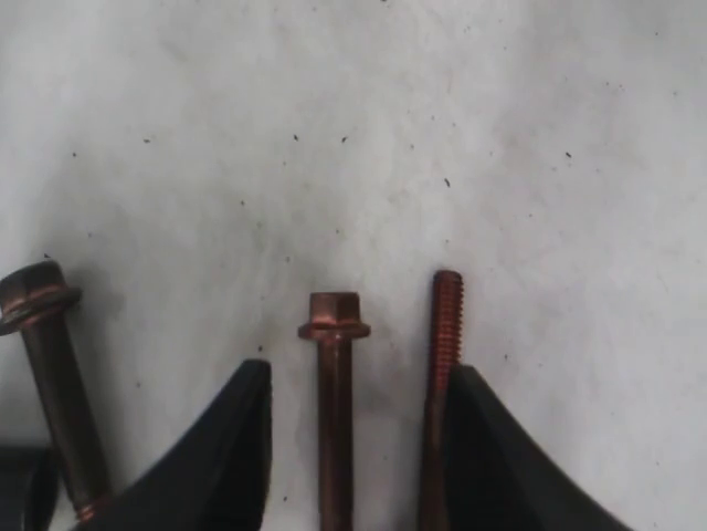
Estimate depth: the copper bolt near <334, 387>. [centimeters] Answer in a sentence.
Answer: Measured from the camera, the copper bolt near <334, 387> is 13.7 centimeters away.
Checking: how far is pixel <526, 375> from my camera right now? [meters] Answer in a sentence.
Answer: Looking through the camera, pixel <526, 375> is about 0.155 meters away.
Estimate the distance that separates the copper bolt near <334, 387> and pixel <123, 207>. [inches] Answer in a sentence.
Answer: Measured point to point, the copper bolt near <334, 387> and pixel <123, 207> are 2.7 inches apart.
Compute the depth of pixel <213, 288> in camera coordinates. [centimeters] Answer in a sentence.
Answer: From the viewpoint of this photo, pixel <213, 288> is 13.9 centimeters away.
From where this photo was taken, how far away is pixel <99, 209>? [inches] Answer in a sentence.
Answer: In this image, the depth of pixel <99, 209> is roughly 5.3 inches.
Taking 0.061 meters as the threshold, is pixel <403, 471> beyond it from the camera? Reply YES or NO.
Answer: YES
